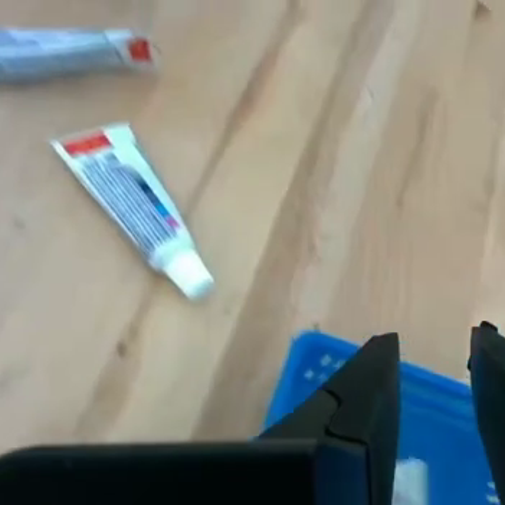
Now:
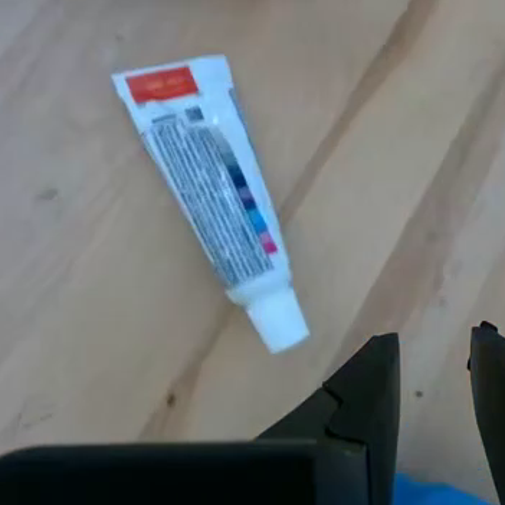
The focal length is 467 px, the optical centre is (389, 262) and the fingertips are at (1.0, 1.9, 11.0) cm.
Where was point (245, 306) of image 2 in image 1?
[163, 267]
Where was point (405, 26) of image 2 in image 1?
[250, 93]
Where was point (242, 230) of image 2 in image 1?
[152, 216]
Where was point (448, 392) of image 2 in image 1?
[339, 319]
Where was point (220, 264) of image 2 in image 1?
[140, 240]
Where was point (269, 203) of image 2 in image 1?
[172, 203]
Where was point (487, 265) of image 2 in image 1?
[349, 231]
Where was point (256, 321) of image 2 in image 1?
[174, 277]
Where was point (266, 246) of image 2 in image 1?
[171, 223]
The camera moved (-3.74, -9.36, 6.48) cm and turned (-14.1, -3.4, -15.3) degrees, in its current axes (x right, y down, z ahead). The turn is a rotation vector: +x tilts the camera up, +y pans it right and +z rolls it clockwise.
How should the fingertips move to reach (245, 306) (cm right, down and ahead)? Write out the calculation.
In image 1: (163, 267)
Lens distortion: small
With the camera's turn undone = (163, 267) rotated by (14.1, 3.4, 15.3) degrees = (209, 95)
Disparity in y = 95 - 306 = -211 px
Pixels from centre = 95 - 262 = -167 px
Depth = (focal length · move down - pixels from centre · move ahead) / disparity = (467 · (-9.36) - (-167) · 6.48) / (-211) = (-4371.12 - (-1082.16)) / (-211) = -3288.96 / (-211) = 15.6 cm
Right of the camera = (x - centre x) · depth / focal length = (245 - 389) · 15.6 / 467 = -4.8 cm
Down from the camera = (y - centre y) · depth / focal length = (306 - 262) · 15.6 / 467 = 1.5 cm
From the fingertips = (right, down, depth) - fingertips = (-4.8, 1.5, 15.6) - (1.0, 1.9, 11.0) = (-5.8, -0.4, 4.6) cm
Would closing now pinch that exact spot? no
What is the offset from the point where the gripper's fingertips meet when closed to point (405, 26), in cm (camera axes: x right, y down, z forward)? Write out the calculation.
In image 1: (250, 93)
Lens distortion: small
With the camera's turn undone = (250, 93) rotated by (14.1, 3.4, 15.3) degrees = (334, -81)
Disparity in y = -81 - 26 = -107 px
Pixels from centre = -81 - 262 = -343 px
Depth = (focal length · move down - pixels from centre · move ahead) / disparity = (467 · (-9.36) - (-343) · 6.48) / (-107) = (-4371.12 - (-2222.64)) / (-107) = -2148.48 / (-107) = 20.1 cm
Right of the camera = (x - centre x) · depth / focal length = (405 - 389) · 20.1 / 467 = 0.7 cm
Down from the camera = (y - centre y) · depth / focal length = (26 - 262) · 20.1 / 467 = -10.2 cm
From the fingertips = (right, down, depth) - fingertips = (0.7, -10.2, 20.1) - (1.0, 1.9, 11.0) = (-0.3, -12.1, 9.1) cm
Would closing now pinch that exact spot? no
